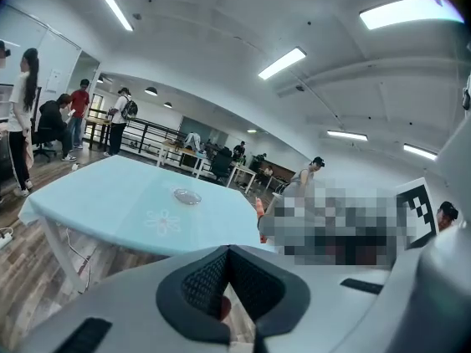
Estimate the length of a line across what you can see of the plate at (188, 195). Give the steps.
Physical size ≈ 16.0 cm
Edge pixels: (173, 192), (200, 202)
Size in pixels = √((200 - 173)² + (202 - 192)²) = 29 px
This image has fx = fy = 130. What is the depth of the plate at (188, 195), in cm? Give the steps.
Depth = focal length · physical size / size in pixels = 130 · 16.0 / 29 = 71.7 cm
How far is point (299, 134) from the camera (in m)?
3.95
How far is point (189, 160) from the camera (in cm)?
355.8
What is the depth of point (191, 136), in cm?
249.8
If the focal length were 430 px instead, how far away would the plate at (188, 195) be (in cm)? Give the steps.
Depth = focal length · physical size / size in pixels = 430 · 16.0 / 29 = 237.2 cm
